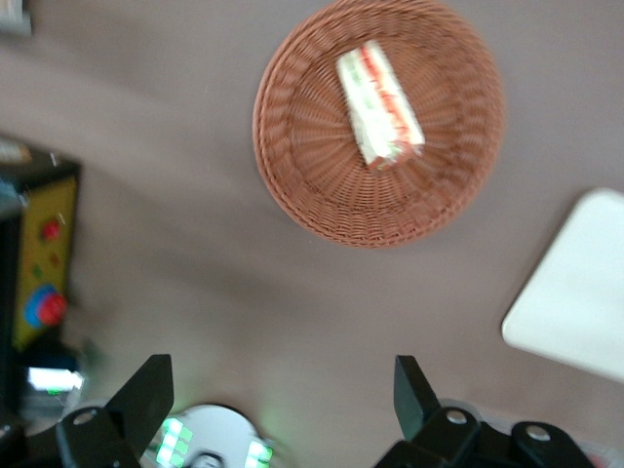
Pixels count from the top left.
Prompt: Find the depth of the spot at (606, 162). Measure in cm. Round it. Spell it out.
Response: fifty-one centimetres

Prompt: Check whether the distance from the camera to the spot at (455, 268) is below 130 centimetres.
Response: yes

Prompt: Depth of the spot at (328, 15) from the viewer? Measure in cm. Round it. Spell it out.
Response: forty centimetres

